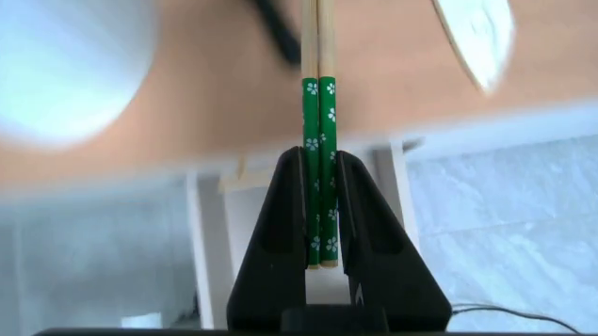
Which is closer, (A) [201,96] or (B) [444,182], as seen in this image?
(A) [201,96]

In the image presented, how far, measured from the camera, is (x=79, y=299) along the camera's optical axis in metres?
1.046

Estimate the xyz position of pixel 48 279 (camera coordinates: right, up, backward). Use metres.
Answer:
(-0.872, -0.387, -1.060)

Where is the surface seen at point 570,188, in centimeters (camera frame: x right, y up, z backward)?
(85.6, -6.5, -97.1)

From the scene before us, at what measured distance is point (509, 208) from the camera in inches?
38.35

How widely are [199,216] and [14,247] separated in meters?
1.005

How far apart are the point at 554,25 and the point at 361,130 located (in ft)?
0.578

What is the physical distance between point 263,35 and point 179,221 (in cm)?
90.8

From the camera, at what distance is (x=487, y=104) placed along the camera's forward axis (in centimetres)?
24.0

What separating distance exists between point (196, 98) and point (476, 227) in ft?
3.296

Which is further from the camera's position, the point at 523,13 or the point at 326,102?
the point at 523,13

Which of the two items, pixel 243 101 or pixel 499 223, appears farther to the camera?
pixel 499 223

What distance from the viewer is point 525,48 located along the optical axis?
243 mm

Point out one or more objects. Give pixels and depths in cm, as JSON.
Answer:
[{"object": "cream-coloured spoon", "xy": [474, 33], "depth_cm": 23.6}]

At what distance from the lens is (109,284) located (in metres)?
1.041

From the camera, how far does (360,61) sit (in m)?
0.249

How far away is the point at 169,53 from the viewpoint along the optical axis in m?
0.257

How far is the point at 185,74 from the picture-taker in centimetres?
25.5
